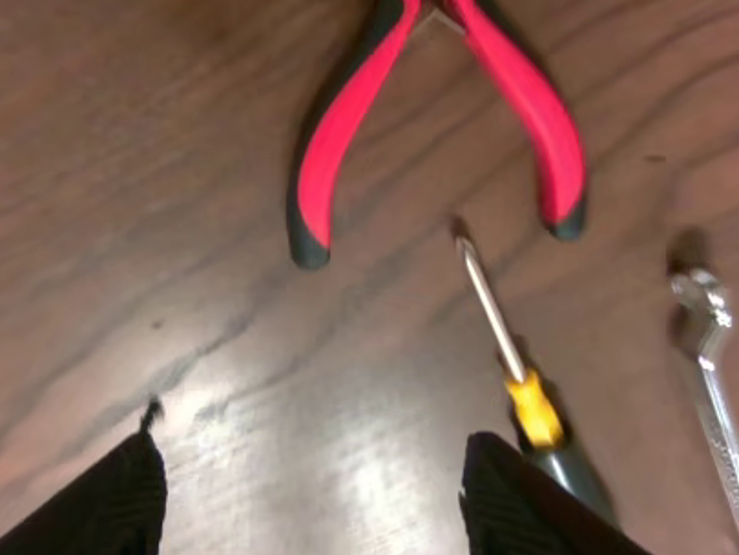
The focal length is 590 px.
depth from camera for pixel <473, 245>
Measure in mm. 183 millimetres.
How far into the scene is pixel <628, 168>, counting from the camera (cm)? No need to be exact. 18 centimetres.
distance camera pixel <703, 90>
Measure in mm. 177 millimetres.
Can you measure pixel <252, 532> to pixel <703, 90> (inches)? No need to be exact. 8 inches.
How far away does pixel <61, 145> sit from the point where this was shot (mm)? 156 millimetres.
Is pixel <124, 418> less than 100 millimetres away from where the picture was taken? No.
